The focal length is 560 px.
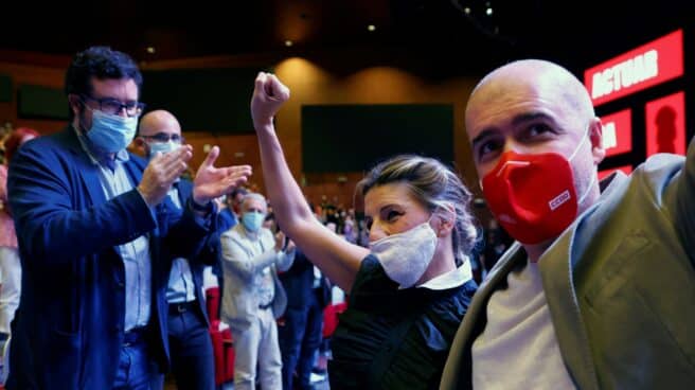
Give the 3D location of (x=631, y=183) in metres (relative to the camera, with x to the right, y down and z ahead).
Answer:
(0.37, -0.01, 0.72)

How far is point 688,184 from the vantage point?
62cm

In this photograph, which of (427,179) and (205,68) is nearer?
(427,179)

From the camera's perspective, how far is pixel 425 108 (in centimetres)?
1159

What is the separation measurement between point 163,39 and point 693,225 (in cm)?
1071

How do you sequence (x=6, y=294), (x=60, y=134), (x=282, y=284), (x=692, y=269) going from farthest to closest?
(x=282, y=284) → (x=6, y=294) → (x=60, y=134) → (x=692, y=269)

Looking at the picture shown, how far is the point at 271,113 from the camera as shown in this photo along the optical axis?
4.74 ft

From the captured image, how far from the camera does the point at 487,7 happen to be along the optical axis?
753 cm

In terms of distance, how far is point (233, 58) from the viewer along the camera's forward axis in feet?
39.1

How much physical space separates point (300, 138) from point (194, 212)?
10.2 metres

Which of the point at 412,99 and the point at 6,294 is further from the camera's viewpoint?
the point at 412,99

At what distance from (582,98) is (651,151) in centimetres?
477

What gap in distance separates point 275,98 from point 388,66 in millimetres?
10778

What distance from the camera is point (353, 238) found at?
683 cm

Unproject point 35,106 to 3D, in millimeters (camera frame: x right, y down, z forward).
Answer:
(-6379, -1809, 11406)

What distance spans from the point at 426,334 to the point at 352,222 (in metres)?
6.98

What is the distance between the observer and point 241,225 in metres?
4.18

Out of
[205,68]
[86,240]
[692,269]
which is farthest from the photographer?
[205,68]

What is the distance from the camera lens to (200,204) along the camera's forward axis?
1.67 m

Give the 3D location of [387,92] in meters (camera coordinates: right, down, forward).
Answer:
(0.84, -2.17, 11.83)

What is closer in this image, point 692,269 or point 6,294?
point 692,269

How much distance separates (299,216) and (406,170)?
32 centimetres

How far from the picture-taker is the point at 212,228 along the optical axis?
1.83 meters
